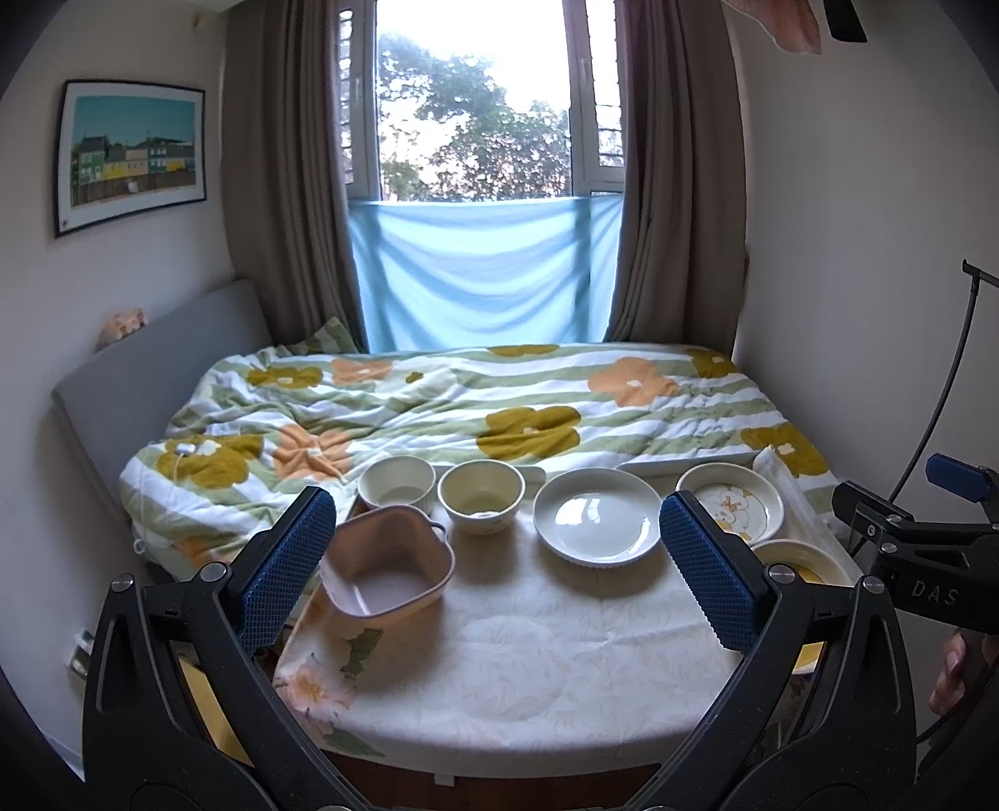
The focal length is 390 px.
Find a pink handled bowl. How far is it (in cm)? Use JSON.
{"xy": [388, 565], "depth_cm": 43.0}
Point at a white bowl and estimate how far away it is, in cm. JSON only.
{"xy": [397, 482], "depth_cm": 53.3}
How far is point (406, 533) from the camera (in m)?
0.445
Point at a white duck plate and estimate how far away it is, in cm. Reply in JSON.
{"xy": [731, 503], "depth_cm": 47.8}
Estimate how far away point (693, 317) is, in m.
1.470
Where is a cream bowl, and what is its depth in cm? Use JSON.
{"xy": [481, 496], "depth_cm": 51.6}
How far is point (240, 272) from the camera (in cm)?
136.0
